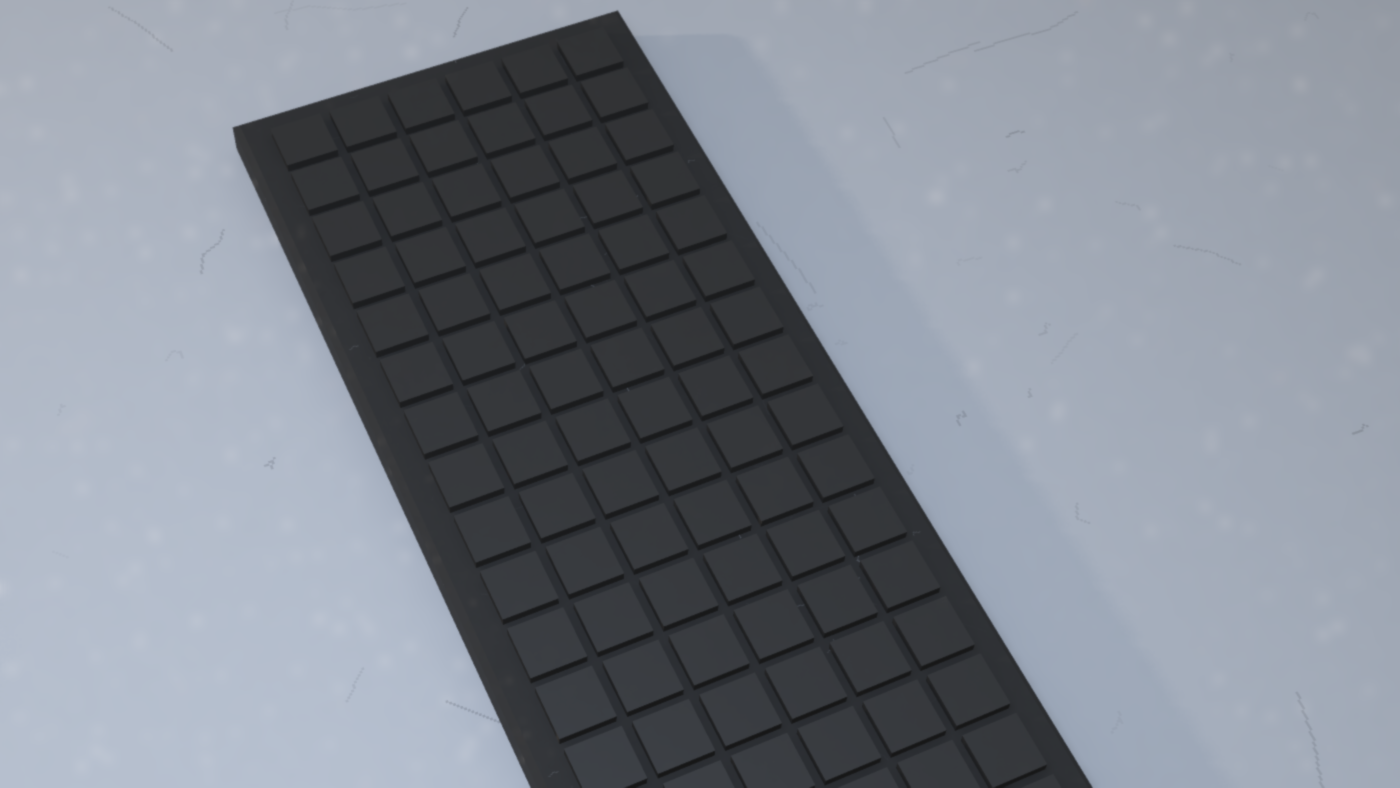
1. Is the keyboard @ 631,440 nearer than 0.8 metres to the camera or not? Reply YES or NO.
YES.
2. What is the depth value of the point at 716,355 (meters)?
0.647 metres.
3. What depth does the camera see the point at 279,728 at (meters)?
0.589 metres.
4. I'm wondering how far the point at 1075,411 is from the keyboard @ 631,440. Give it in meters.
0.133 metres.
